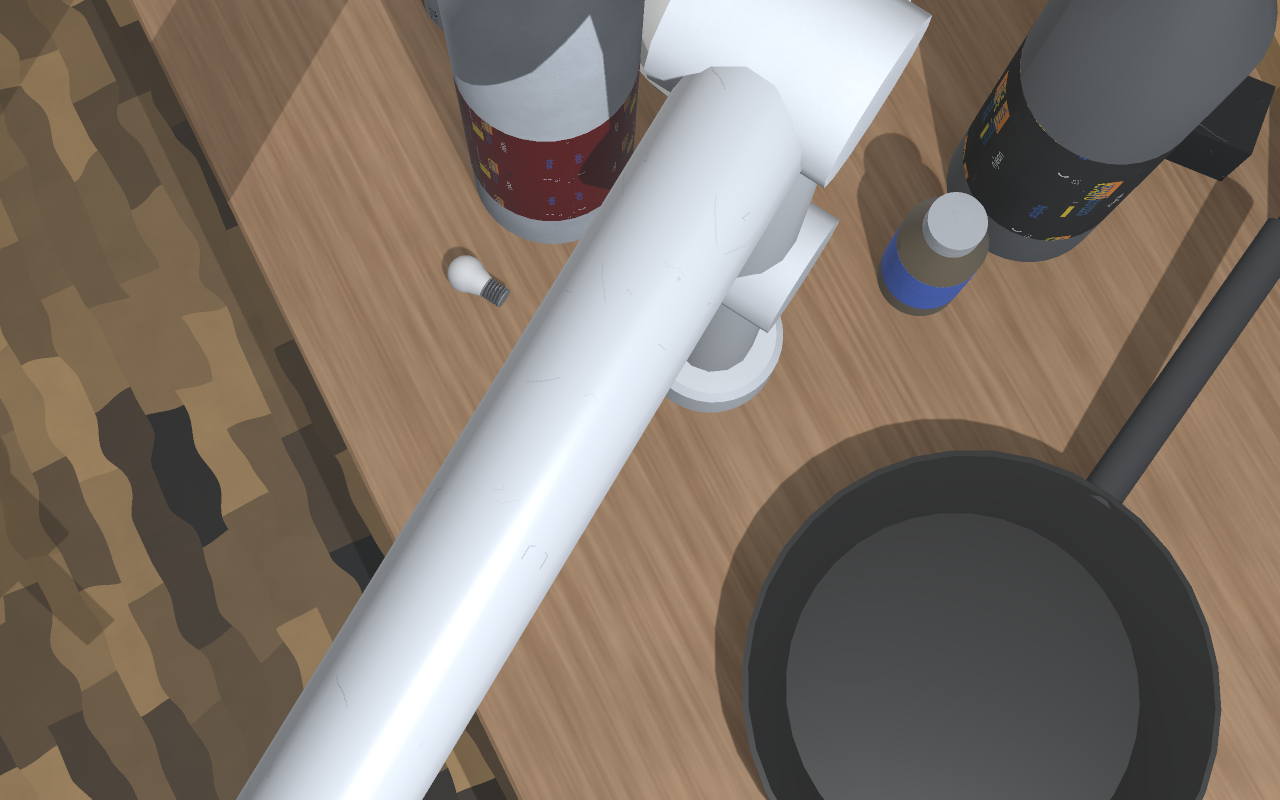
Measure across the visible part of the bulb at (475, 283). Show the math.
Physical size ≈ 3.5 cm
Edges: (452, 261), (499, 306)
Size in pixels = sqrt((499 - 452)^2 + (306 - 261)^2) = 65 px
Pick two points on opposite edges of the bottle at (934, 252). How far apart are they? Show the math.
Physical size ≈ 4.4 cm
Edges: (898, 228), (971, 277)
Size in pixels = sqrt((971 - 898)^2 + (277 - 228)^2) = 88 px
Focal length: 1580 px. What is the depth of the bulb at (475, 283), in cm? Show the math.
Distance from the camera = focal length * physical size / size in pixels = 1580 * 3.5 / 65 = 85.1 cm
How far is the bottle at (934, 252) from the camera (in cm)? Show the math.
Distance from the camera = focal length * physical size / size in pixels = 1580 * 4.4 / 88 = 79.0 cm
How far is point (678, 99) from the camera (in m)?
0.44
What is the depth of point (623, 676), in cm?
82.8
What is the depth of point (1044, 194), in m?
0.78
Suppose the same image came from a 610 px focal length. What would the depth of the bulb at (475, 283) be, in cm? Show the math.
Distance from the camera = focal length * physical size / size in pixels = 610 * 3.5 / 65 = 32.8 cm
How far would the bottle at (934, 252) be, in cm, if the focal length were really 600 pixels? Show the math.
Distance from the camera = focal length * physical size / size in pixels = 600 * 4.4 / 88 = 30.0 cm
